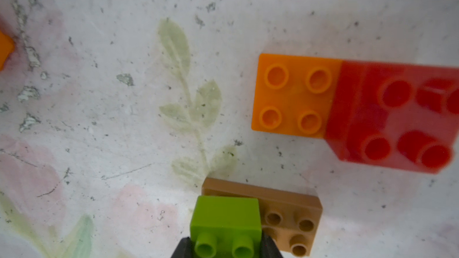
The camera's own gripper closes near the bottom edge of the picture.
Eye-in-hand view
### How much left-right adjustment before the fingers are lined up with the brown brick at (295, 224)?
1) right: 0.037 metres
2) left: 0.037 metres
1)

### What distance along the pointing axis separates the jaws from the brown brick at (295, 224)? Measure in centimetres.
1.0 centimetres

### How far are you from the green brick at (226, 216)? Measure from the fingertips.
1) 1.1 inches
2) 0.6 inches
2)

